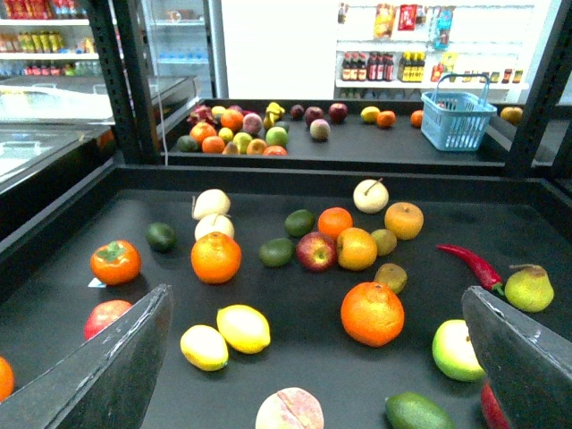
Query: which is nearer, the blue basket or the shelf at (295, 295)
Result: Going with the shelf.
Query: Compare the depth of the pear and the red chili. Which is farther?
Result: Probably the red chili.
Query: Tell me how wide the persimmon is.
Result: My estimate is 9.1 centimeters.
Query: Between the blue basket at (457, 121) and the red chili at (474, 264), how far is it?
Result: Around 78.7 centimeters.
